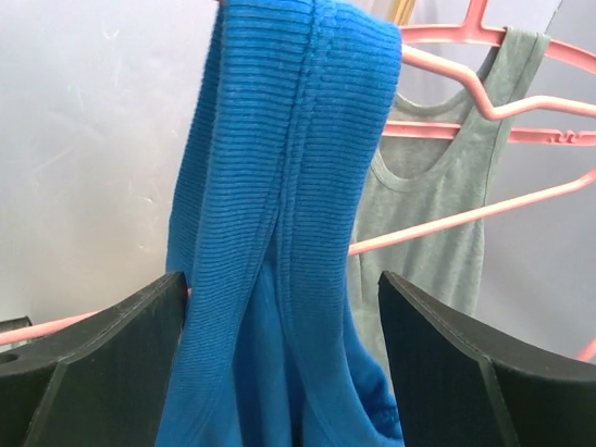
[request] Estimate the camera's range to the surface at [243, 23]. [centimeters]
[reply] 10.2
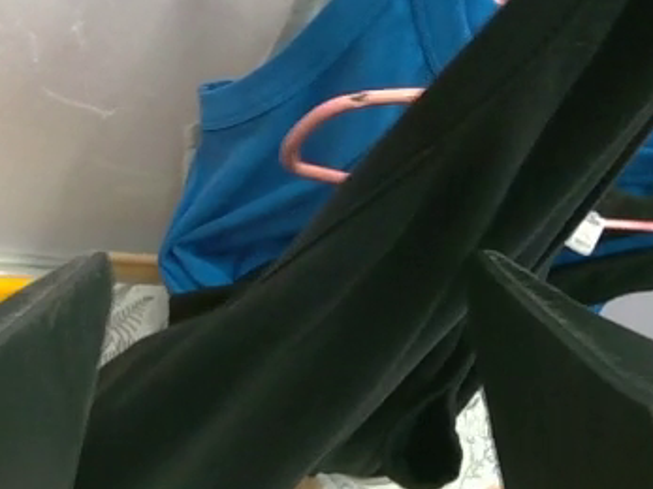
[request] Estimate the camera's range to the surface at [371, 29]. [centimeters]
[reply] 36.2
